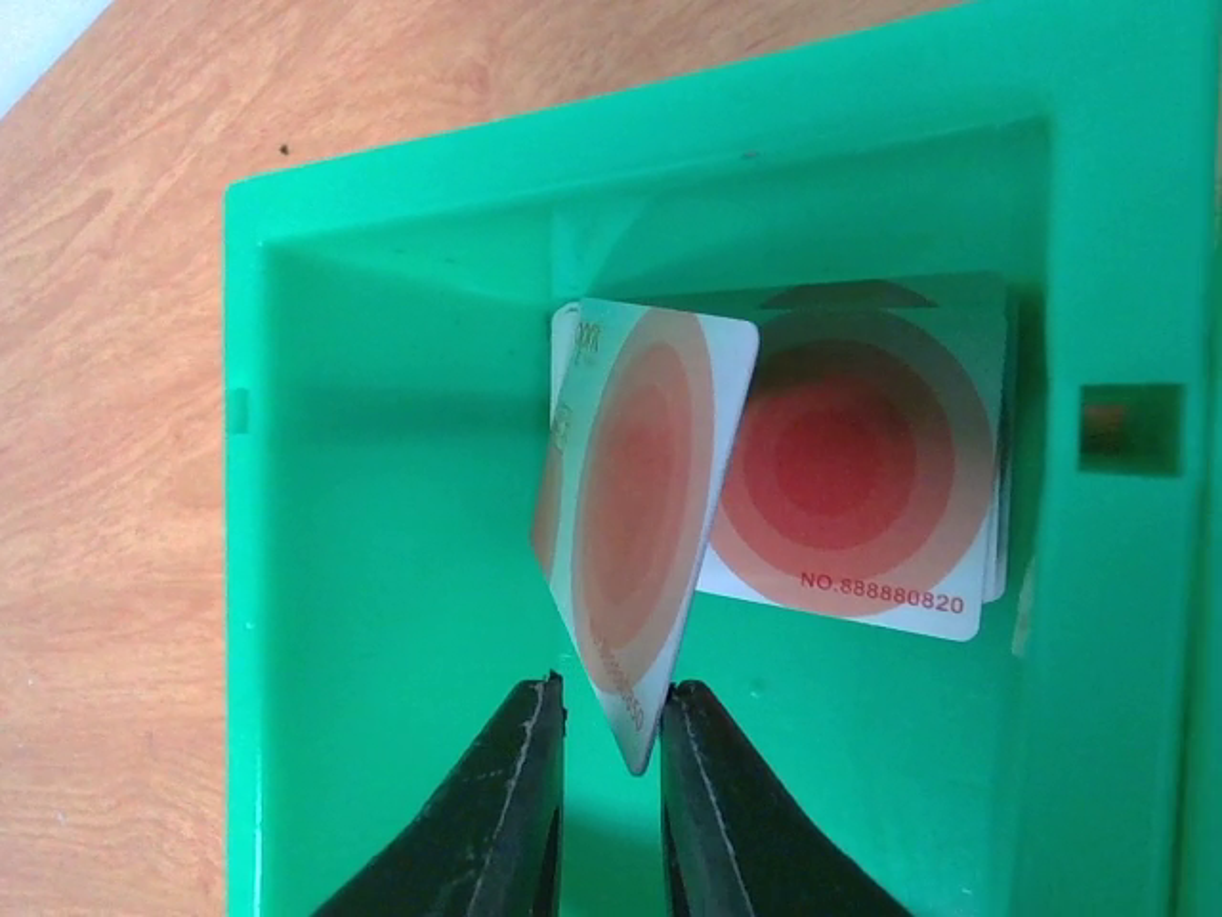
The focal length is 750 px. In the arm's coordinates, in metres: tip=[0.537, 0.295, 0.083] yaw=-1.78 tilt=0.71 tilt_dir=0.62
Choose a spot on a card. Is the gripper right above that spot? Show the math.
Card: pixel (680, 419)
Where the gripper would land: (781, 625)
Error right in the picture ≈ 0.009 m (as if seen from straight overhead; perspective puts the point's pixel left of the landing spot)
Error up in the picture ≈ 0.038 m
Picture right, in the arm's axes = (cos(yaw), sin(yaw)) = (cos(-1.78), sin(-1.78)) = (-0.208, -0.978)
Picture up, in the arm's axes = (-sin(yaw), cos(yaw)) = (0.978, -0.208)
Move = error right * picture right + error up * picture up = 0.009 * (-0.208, -0.978) + 0.038 * (0.978, -0.208) = (0.035, -0.017) m
Goal = tip + move = (0.537, 0.295) + (0.035, -0.017) = (0.572, 0.278) m
Length of the move = sqrt(0.035^2 + (-0.017)^2) = 0.039 m
Lined up (within 0.02 m)? 0.039 >= 0.02, so no
